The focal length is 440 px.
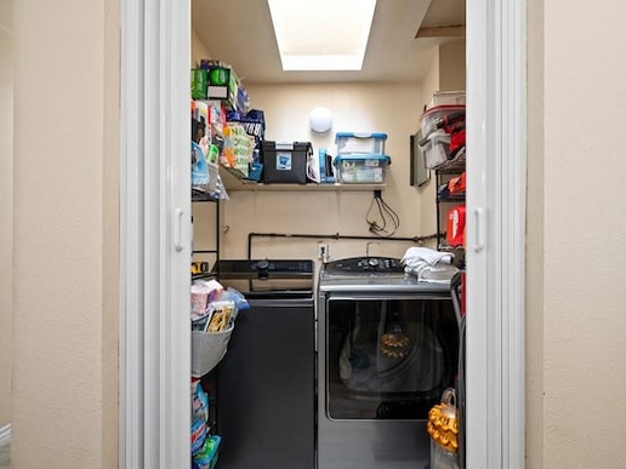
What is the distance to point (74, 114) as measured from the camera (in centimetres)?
105

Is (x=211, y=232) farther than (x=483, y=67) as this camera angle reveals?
Yes

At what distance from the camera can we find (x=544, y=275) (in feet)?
3.29

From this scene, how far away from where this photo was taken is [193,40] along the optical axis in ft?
8.16

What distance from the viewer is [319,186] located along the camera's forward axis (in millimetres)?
3074

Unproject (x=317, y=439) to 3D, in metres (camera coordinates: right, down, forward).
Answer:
(0.02, 0.98, 2.07)

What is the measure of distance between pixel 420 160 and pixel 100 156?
229 cm

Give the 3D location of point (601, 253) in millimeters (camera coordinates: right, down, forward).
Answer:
(666, 45, 1003)

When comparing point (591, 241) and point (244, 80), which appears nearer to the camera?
point (591, 241)

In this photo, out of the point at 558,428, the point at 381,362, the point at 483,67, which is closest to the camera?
the point at 558,428

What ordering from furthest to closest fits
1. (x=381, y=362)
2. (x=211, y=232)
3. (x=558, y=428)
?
1. (x=211, y=232)
2. (x=381, y=362)
3. (x=558, y=428)

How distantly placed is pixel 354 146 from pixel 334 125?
0.32 meters

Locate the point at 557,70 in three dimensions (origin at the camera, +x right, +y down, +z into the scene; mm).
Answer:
(566, -379, 1009)

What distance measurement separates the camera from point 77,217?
41.2 inches

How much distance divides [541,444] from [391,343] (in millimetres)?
1110

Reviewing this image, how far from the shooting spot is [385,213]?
3265mm

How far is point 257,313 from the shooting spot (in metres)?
2.04

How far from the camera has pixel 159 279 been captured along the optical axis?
3.81 feet

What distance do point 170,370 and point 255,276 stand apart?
1.40m

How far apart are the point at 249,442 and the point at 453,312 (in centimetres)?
113

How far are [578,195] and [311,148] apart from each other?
2.13 meters

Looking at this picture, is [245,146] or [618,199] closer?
[618,199]

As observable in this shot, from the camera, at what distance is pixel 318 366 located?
6.84ft
